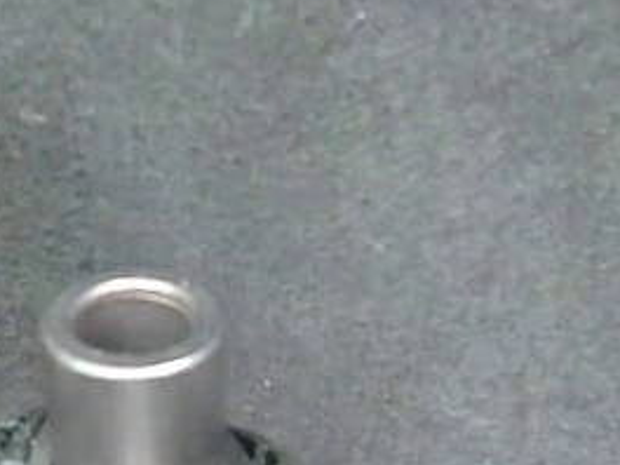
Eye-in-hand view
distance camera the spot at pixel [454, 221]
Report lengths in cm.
~14.0 centimetres
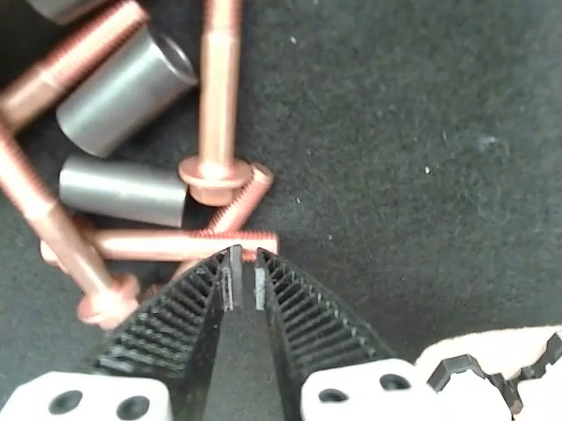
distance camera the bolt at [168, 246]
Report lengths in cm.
~13.6 centimetres
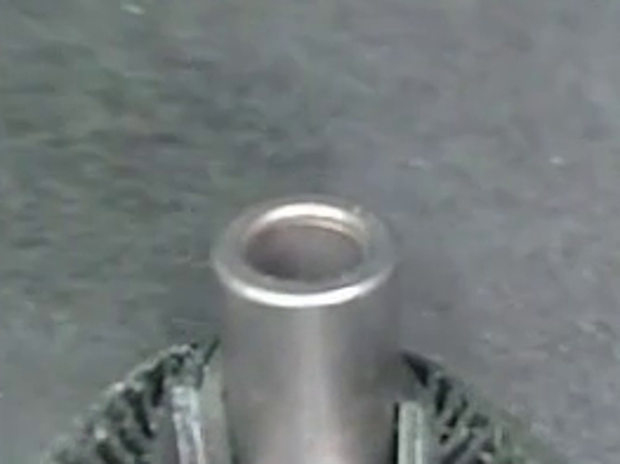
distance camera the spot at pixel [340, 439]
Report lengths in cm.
~11.3 centimetres
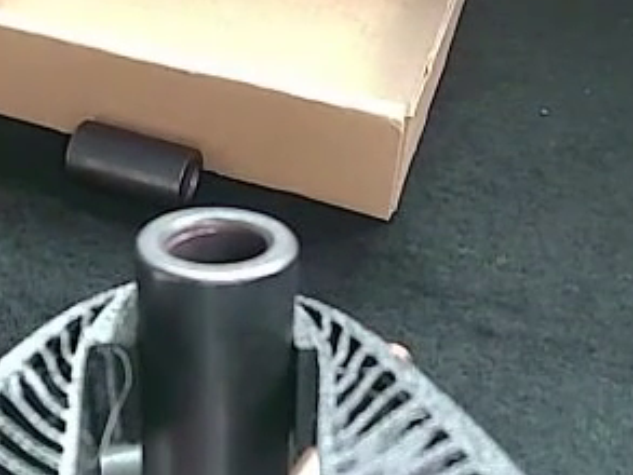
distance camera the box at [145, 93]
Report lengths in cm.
~26.6 centimetres
